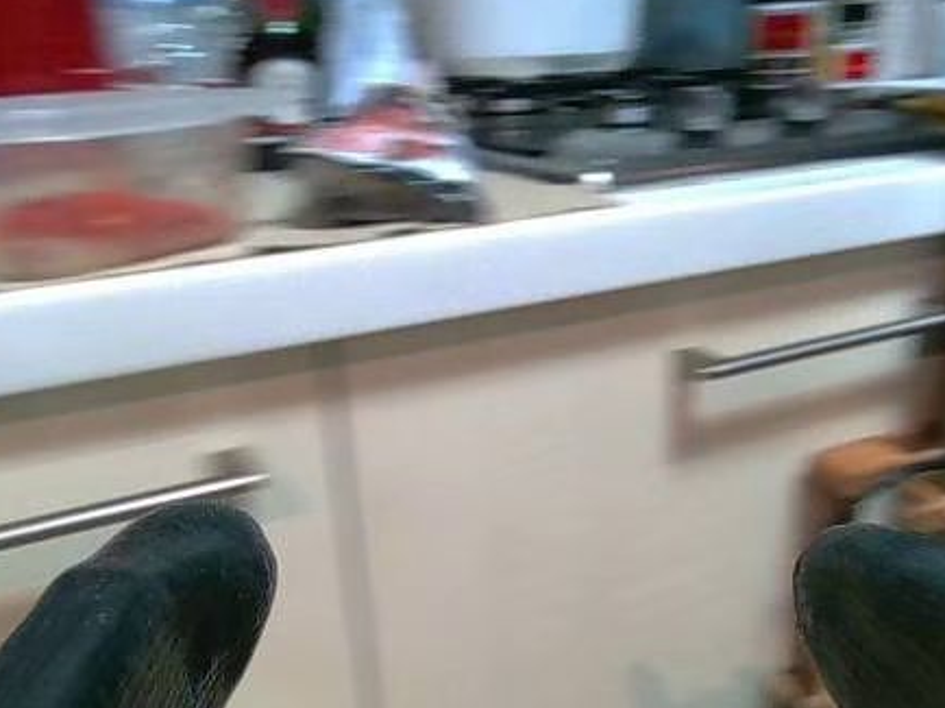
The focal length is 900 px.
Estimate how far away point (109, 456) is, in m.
0.361
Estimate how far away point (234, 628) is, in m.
0.092
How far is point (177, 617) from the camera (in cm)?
7.8
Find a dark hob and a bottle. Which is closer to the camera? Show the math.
Dark hob: pixel (632, 127), depth: about 53.0 cm
Bottle: pixel (279, 66), depth: about 71.5 cm
Compare the depths: 53.0 < 71.5
Answer: dark hob
